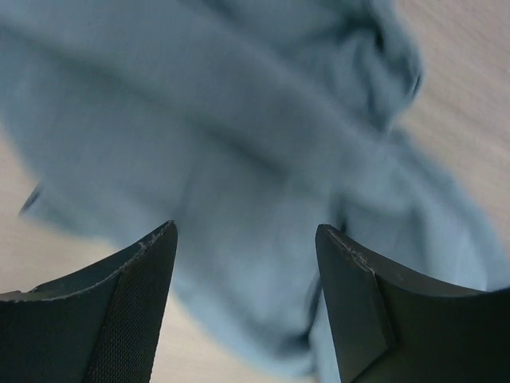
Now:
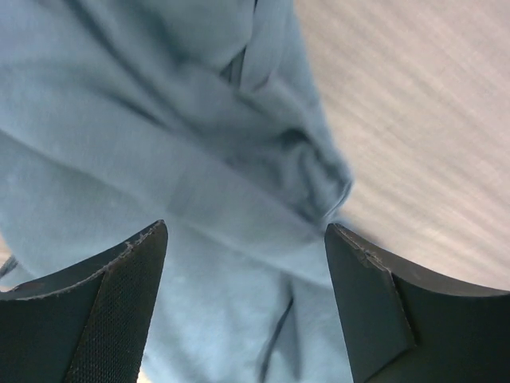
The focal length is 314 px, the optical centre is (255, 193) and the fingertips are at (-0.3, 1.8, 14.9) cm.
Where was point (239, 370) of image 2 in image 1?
[287, 310]
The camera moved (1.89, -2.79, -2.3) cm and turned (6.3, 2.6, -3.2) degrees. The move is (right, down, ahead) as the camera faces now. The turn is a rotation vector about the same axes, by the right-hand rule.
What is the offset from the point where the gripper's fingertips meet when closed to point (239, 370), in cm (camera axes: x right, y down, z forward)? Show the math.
In image 1: (287, 310)
Lens distortion: small
Without the rotation = (287, 310) rotated by (-6.3, -2.6, 3.2) degrees = (266, 352)
Shift in x = 266 - 239 = 27 px
Pixels from centre = 266 - 255 = 11 px
Depth = (focal length × move right - pixels from centre × move ahead) / shift = (314 × 1.89 - 11 × (-2.3)) / 27 = (593.46 - (-25.3)) / 27 = 618.76 / 27 = 22.9 cm
Right of the camera ≈ -1.2 cm
Down from the camera ≈ 13.1 cm
From the fingertips = (right, down, depth) - fingertips = (-1.2, 13.1, 22.9) - (-0.3, 1.8, 14.9) = (-0.9, 11.3, 8.0) cm
Between the fingers? no
